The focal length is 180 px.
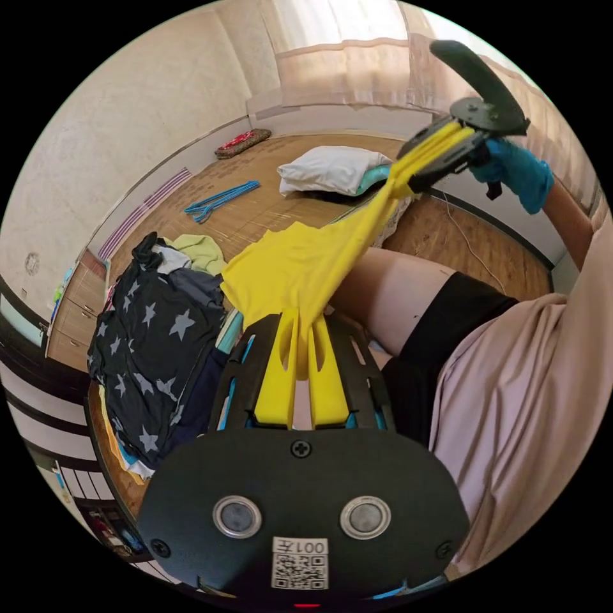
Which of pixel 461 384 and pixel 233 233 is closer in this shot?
pixel 461 384

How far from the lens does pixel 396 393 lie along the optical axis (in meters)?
0.209

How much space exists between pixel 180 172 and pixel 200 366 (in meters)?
2.215

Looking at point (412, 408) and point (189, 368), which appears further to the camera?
point (189, 368)

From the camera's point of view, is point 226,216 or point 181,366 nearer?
point 181,366

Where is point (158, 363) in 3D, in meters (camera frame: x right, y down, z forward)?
(-0.380, 0.131, 0.347)

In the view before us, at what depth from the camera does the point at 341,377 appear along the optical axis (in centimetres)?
7.7

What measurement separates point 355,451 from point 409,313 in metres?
0.262

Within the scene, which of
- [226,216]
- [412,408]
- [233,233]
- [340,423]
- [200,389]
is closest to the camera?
[340,423]

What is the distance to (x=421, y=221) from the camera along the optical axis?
3.871 feet

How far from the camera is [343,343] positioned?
0.092 metres

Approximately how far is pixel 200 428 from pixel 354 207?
2.541ft

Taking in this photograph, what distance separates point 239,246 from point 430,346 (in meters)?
0.557

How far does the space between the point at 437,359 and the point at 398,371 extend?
62 mm

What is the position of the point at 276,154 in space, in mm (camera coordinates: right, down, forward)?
(-235, -1152, 1018)

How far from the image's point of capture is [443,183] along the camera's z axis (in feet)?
3.572

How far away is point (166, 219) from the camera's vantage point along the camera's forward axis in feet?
3.154

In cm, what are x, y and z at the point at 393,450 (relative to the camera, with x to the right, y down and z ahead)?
(2.8, 4.5, 4.4)

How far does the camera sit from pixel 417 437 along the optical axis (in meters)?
0.154

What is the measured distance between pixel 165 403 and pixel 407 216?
177.5 cm

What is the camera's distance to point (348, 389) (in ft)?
0.233

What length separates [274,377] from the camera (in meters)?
0.075

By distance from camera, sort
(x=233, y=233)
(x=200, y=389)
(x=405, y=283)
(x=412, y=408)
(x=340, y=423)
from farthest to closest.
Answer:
1. (x=233, y=233)
2. (x=200, y=389)
3. (x=405, y=283)
4. (x=412, y=408)
5. (x=340, y=423)
